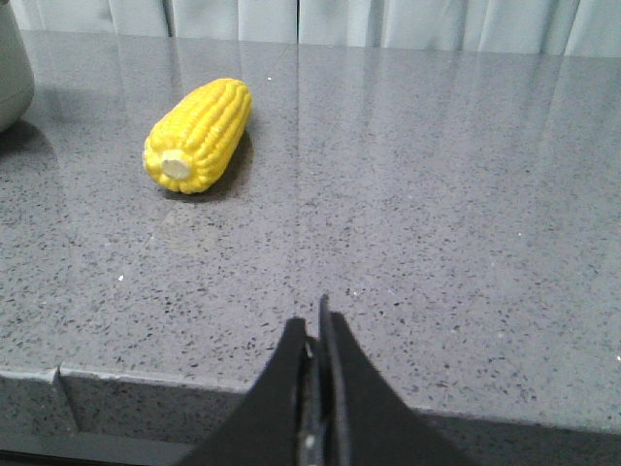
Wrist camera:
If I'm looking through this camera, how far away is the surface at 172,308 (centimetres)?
22.2 centimetres
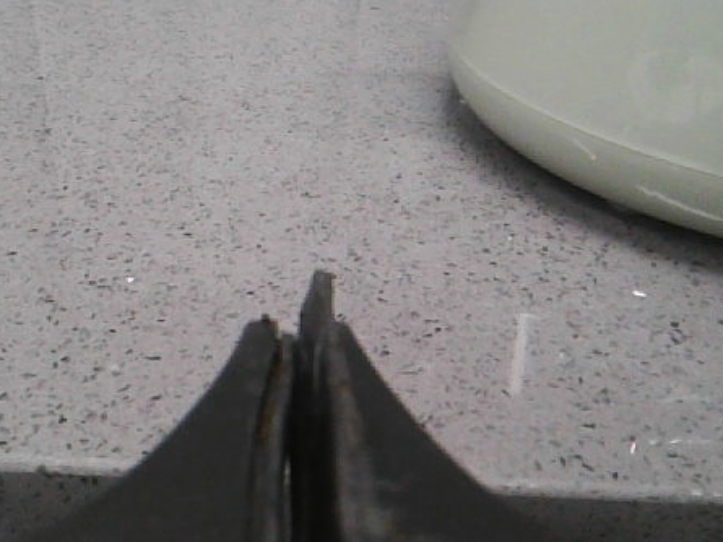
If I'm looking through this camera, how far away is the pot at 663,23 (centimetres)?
24.4 centimetres
